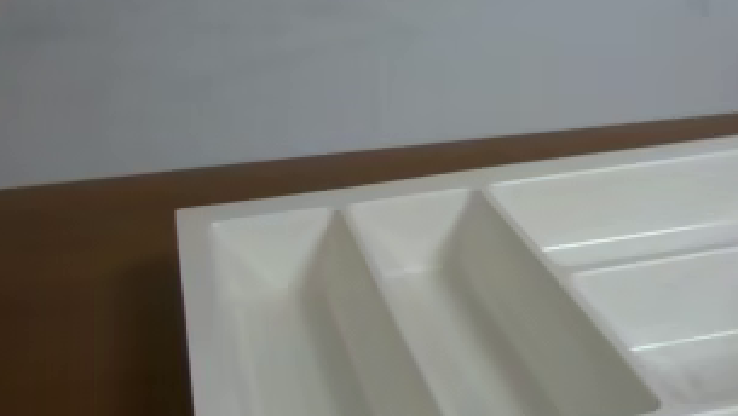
- Compare the surface at (584,359) with the surface at (707,71): which one is closer to the camera?
= surface at (584,359)
- From where this photo was taken, how far away is the surface at (400,32) (millimeters)? Just the number.
= 604
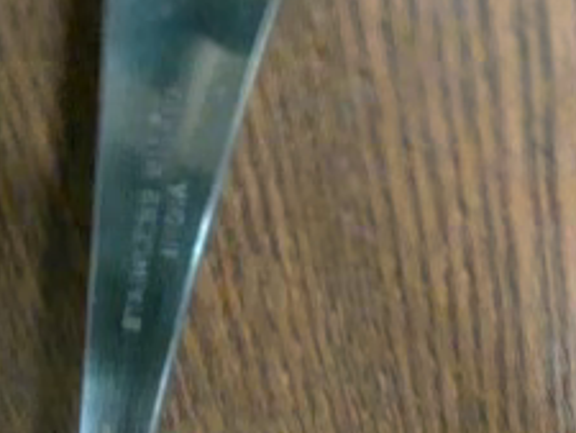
- From where this photo was taken, how far away is the surface at (520,80) (millimeters)? Just the number.
= 78
